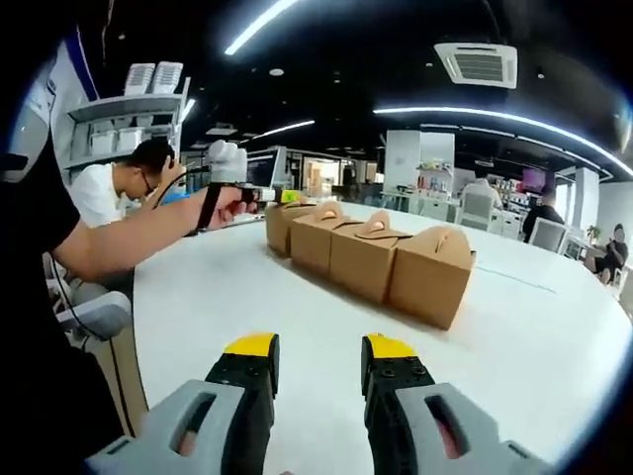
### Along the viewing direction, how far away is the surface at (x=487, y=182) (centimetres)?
194 centimetres

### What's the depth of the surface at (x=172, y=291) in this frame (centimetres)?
25 centimetres

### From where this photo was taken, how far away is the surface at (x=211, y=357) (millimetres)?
158 millimetres

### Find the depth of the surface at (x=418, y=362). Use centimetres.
7 centimetres

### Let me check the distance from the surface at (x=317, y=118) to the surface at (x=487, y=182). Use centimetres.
386 centimetres

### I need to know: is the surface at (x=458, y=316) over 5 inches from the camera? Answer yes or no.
yes

